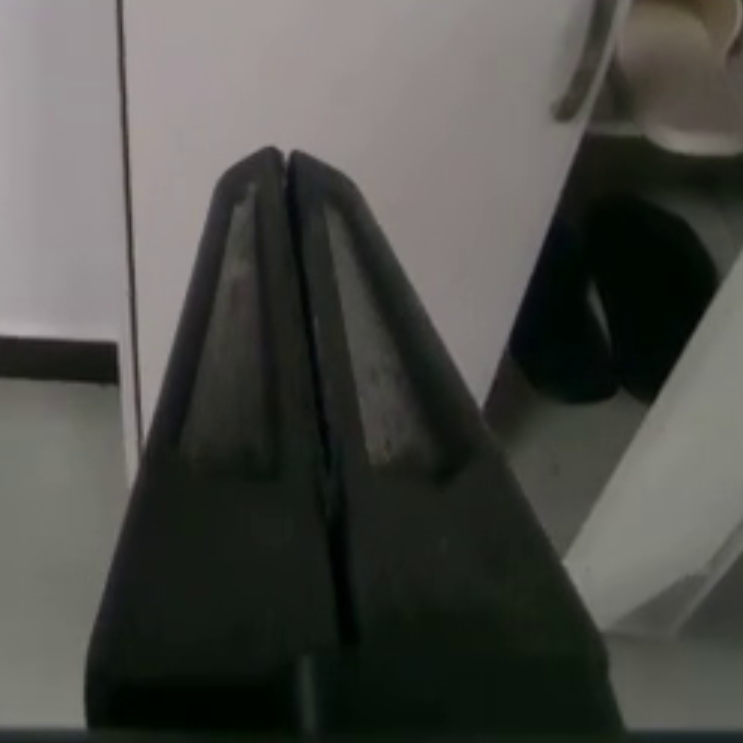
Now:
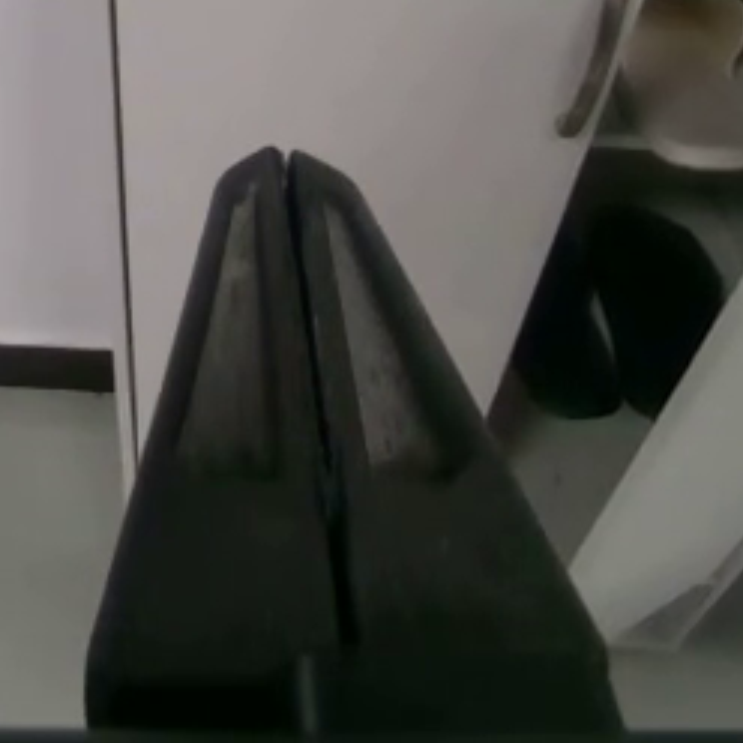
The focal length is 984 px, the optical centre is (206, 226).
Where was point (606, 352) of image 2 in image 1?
[603, 339]
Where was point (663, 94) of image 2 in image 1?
[657, 82]
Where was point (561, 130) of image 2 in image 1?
[556, 115]
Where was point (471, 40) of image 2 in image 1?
[470, 27]
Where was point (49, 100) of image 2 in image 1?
[52, 93]
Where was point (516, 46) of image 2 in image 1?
[514, 33]
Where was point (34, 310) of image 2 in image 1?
[36, 303]
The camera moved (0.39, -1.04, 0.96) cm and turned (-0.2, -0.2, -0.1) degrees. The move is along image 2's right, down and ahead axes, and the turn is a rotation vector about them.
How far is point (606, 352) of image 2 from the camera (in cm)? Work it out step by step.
Same point in image 1: (603, 339)
Lens distortion: small
Corrected for the turn = (603, 339) rotated by (0.2, 0.2, 0.1) degrees = (607, 336)
Shift in y = 336 - 352 = -16 px
Pixels from centre = 336 - 226 = 110 px
Depth = (focal length * move down - pixels from centre * move ahead) / shift = (984 * (-1.04) - 110 * 0.96) / (-16) = (-1023.36 - 105.6) / (-16) = -1128.96 / (-16) = 70.6 cm
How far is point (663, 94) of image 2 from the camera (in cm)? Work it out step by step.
Same point in image 1: (657, 82)
Lens distortion: small
Corrected for the turn = (657, 82) rotated by (0.2, 0.2, 0.1) degrees = (662, 79)
Shift in y = 79 - 94 = -15 px
Pixels from centre = 79 - 226 = -147 px
Depth = (focal length * move down - pixels from centre * move ahead) / shift = (984 * (-1.04) - (-147) * 0.96) / (-15) = (-1023.36 - (-141.12)) / (-15) = -882.24 / (-15) = 58.8 cm
